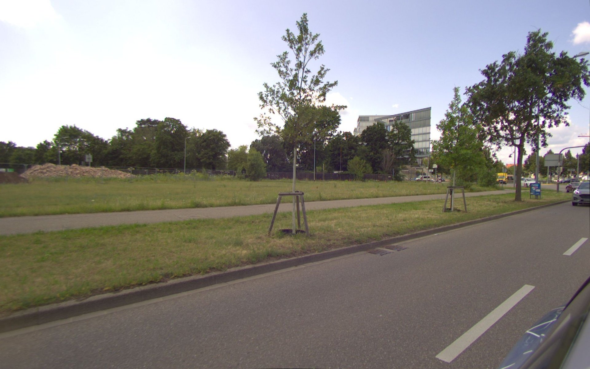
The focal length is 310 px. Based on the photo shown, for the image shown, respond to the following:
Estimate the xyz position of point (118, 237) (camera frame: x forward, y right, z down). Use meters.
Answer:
(7.10, -4.02, 1.26)

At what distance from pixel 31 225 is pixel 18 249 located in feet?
7.96

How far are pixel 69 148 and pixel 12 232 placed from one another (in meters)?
89.0

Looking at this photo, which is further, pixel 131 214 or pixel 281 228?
pixel 131 214

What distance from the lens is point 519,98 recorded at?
17804mm

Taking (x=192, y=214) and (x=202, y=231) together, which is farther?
(x=192, y=214)

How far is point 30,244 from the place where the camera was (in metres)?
6.20

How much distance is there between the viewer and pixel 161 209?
11.8 metres

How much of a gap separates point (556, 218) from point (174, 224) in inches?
566

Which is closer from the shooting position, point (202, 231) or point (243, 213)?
point (202, 231)

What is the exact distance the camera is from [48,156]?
79438mm

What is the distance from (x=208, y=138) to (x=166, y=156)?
472 inches

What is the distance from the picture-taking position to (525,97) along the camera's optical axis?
17949 millimetres

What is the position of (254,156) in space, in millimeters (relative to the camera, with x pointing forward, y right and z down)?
(51799, -6151, -3990)

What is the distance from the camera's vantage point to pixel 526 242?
7.53m

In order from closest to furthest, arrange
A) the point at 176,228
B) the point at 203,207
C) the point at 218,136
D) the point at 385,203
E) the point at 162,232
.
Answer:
1. the point at 162,232
2. the point at 176,228
3. the point at 203,207
4. the point at 385,203
5. the point at 218,136

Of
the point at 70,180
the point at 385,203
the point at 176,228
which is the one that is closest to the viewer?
the point at 176,228

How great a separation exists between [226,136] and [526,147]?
66.4 meters

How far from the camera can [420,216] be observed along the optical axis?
11.4 metres

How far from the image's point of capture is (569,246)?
7068 millimetres

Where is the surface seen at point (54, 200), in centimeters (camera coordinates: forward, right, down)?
(1429, -1109, 86)

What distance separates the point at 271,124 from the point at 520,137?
20.4 m

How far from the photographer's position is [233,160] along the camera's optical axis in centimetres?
7629
